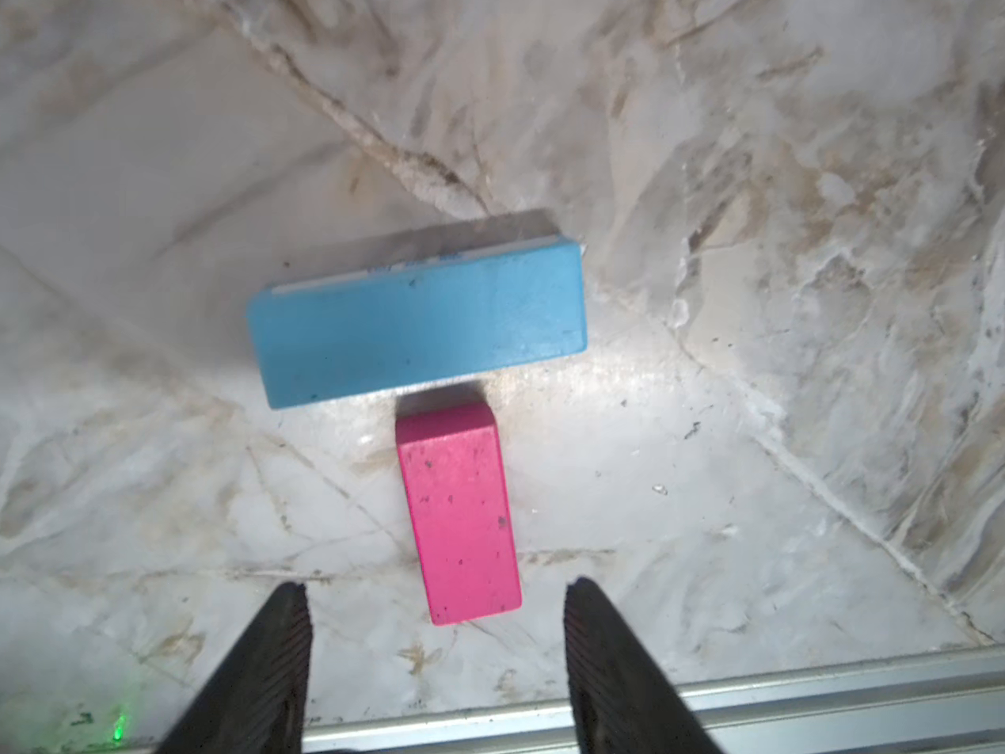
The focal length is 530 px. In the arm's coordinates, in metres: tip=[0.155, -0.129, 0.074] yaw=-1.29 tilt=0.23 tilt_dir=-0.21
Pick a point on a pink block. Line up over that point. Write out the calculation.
Pink block: pixel (446, 442)
Going straight down, the gripper lands at: (418, 447)
Gap right in the image ≈ 0.008 m
Gap up in the image ≈ 0.001 m
Image right, in the arm's axes = (cos(yaw), sin(yaw)) = (cos(-1.29), sin(-1.29)) = (0.277, -0.961)
Image up, in the arm's axes = (-sin(yaw), cos(yaw)) = (0.961, 0.277)
Move = gap right * image right + gap up * image up = 0.008 * (0.277, -0.961) + 0.001 * (0.961, 0.277) = (0.003, -0.007) m
Target = tip + move = (0.155, -0.129) + (0.003, -0.007) = (0.158, -0.136) m
Length of the move = sqrt(0.003^2 + (-0.007)^2) = 0.008 m
Lined up already (within 0.02 m)? 0.008 < 0.02, so yes
